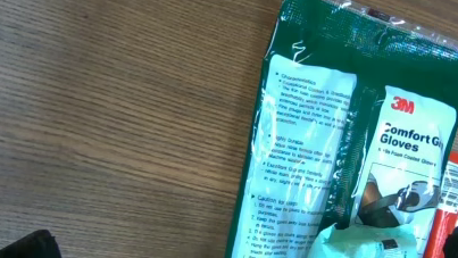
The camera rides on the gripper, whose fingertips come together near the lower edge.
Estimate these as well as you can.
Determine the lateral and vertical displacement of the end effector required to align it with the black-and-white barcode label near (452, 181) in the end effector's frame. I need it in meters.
In the gripper's frame, pointing the fingers straight at the black-and-white barcode label near (452, 181) calls for a shift of 0.13 meters right and 0.07 meters down.
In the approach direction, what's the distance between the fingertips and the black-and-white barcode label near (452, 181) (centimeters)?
Approximately 13 centimeters.
